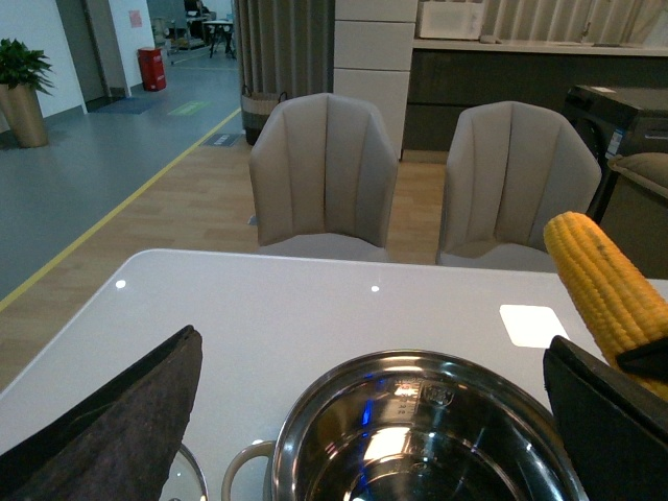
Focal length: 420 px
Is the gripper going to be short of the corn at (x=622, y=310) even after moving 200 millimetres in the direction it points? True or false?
false
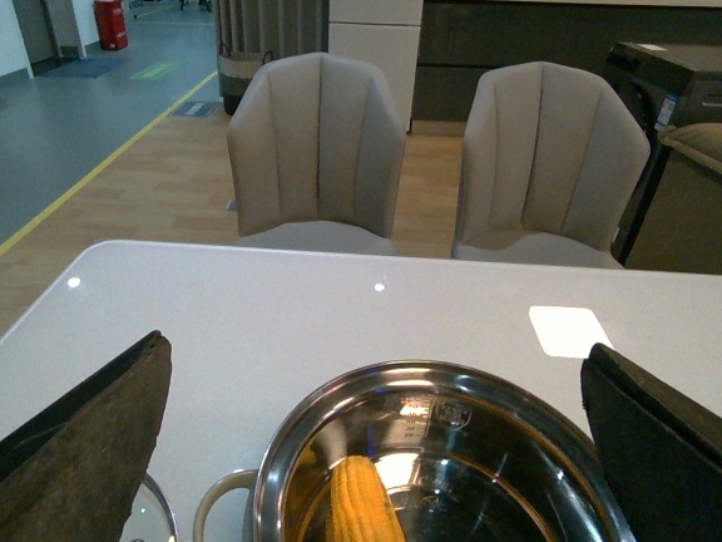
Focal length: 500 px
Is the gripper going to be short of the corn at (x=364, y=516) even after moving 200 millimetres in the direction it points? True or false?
false
